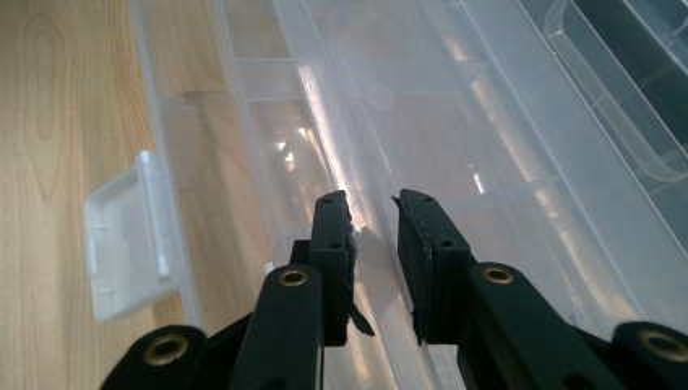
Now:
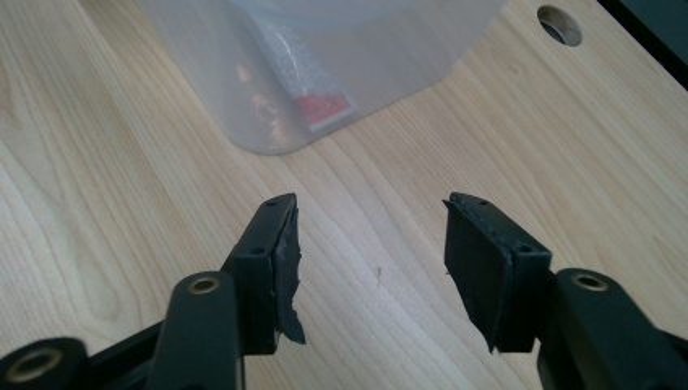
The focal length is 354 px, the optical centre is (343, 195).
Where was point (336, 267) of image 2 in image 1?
out of view
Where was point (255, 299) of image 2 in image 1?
on the gripper
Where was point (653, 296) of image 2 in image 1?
out of view
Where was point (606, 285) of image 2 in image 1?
on the gripper
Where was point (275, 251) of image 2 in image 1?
on the gripper
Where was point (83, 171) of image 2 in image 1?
out of view
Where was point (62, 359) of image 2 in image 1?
on the gripper
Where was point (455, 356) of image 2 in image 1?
out of view
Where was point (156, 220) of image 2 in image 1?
out of view
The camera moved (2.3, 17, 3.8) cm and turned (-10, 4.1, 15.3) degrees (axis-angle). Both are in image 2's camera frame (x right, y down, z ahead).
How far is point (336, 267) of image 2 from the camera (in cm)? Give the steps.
Same point in image 1: out of view, so can't triangulate
Estimated depth ~ 17.1 cm
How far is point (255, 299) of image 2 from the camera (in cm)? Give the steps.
Same point in image 1: it moves with the camera, so can't triangulate
Estimated depth ~ 7.1 cm
